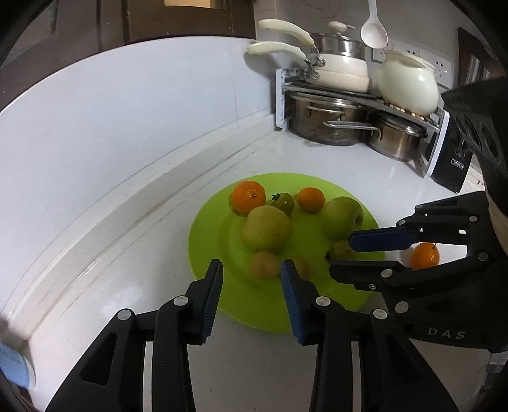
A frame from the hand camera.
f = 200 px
Can I get the width of the larger green fruit at pixel (267, 229)? A rough figure will do.
Answer: approximately 2 inches
I want the one farther from the camera, the green apple at pixel (343, 213) or the green plate at pixel (254, 302).
Answer: the green apple
Of the larger green fruit at pixel (267, 229) and the smooth orange at pixel (249, 195), which one is farther from the camera?
Answer: the smooth orange
